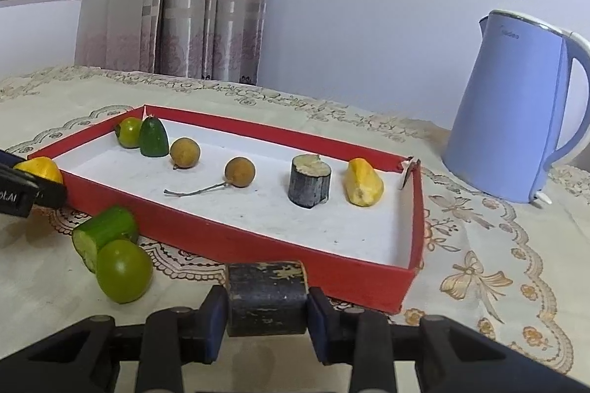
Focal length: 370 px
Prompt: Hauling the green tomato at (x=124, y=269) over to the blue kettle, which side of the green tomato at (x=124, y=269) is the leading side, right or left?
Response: Right

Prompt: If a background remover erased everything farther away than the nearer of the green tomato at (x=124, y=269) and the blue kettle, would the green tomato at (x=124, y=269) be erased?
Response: No

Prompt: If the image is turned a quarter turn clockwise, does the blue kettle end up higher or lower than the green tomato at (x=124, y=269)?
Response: Lower

